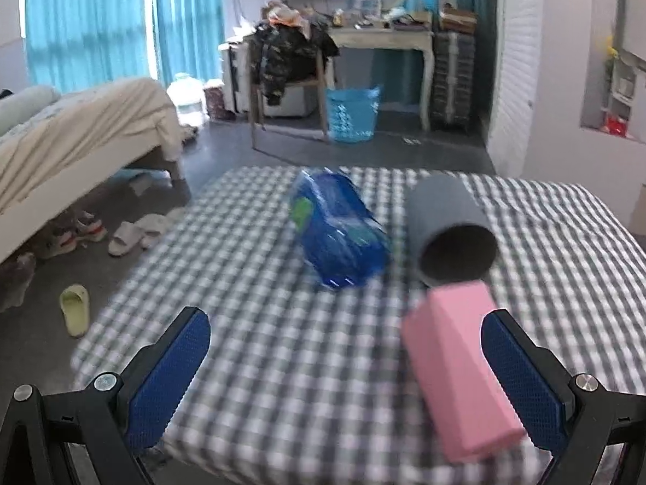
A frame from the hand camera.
(1) how far and which way, in camera directions (left/right, up/down, forward/back), is the blue translucent cup near (337, 231) from the pink cup near (458, 375)? (in centimetres) Round it. Count right and up and forward as positive.
Solution: (-6, +7, +9)
(2) I'm curious, is the blue translucent cup near (337, 231) narrower than 4cm? Reply YES or NO.
Solution: NO
